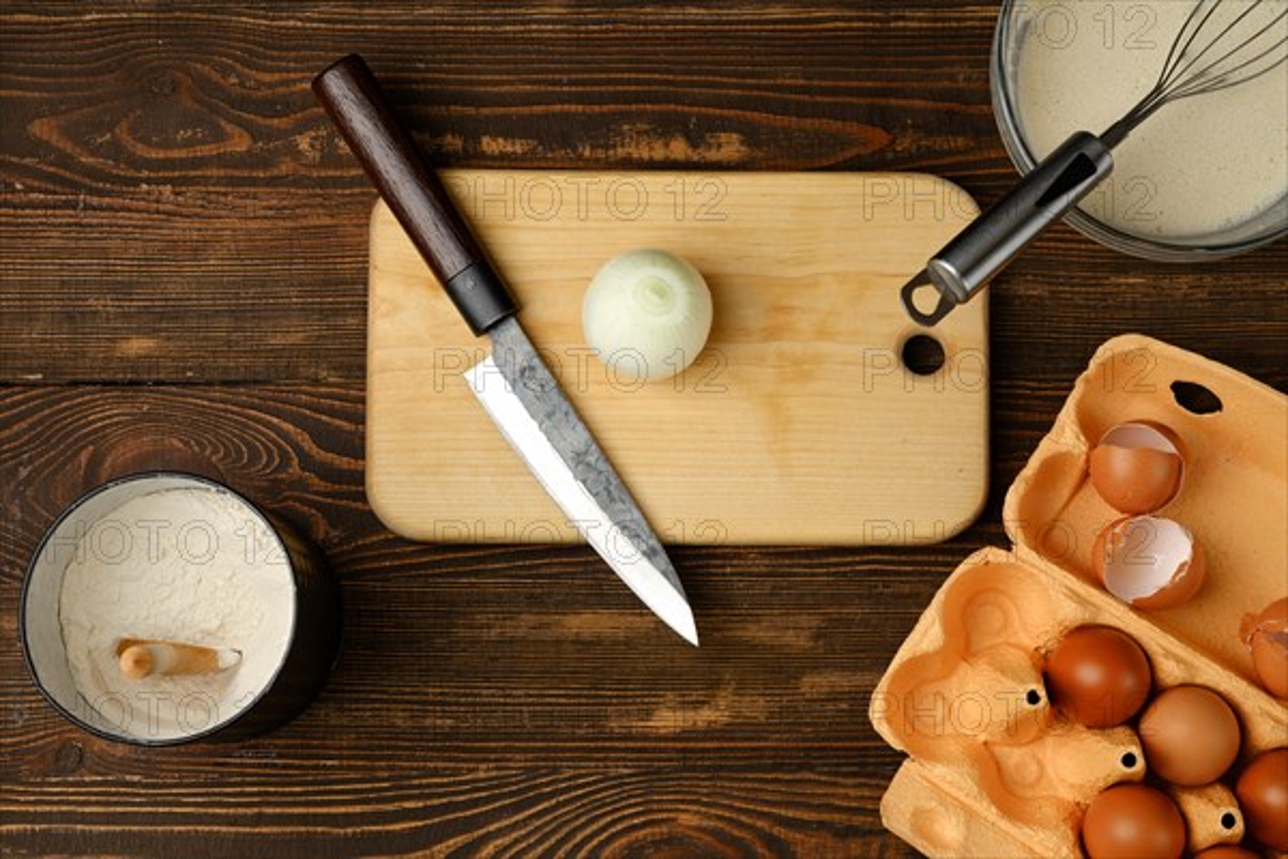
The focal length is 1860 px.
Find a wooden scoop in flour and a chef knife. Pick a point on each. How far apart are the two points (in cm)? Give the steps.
Wooden scoop in flour: pixel (170, 658), depth ≈ 74.8 cm
Chef knife: pixel (511, 346), depth ≈ 79.3 cm
Gap across the image ≈ 18.5 cm
Depth gap = 79.3 - 74.8 = 4.5 cm
Distance = √(gap across the image² + depth gap²) = √(18.5² + 4.5²) = 19.0 cm
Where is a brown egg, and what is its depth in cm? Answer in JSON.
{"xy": [1098, 677], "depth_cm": 72.9}
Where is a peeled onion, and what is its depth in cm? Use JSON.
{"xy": [647, 314], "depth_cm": 76.1}
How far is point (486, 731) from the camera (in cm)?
81.5
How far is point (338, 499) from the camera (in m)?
0.820
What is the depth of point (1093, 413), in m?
0.781
